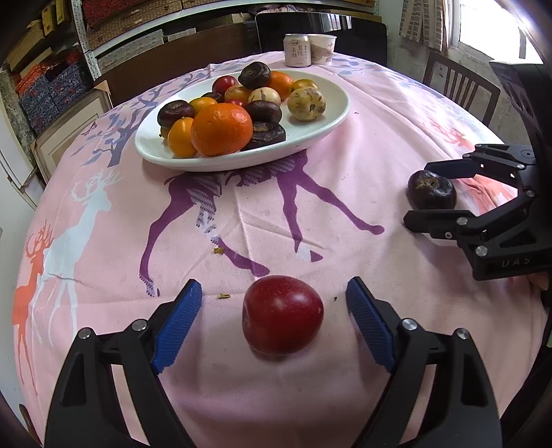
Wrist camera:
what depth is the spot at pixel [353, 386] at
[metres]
Approximately 0.082 metres.
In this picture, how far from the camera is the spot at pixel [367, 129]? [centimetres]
Estimated at 21.4 centimetres.
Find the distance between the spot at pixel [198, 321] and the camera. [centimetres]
Around 11.2 centimetres.
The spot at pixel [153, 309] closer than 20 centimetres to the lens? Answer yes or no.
yes
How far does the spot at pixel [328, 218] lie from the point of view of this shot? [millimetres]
147 millimetres or so.
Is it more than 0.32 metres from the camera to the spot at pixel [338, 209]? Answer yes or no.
no
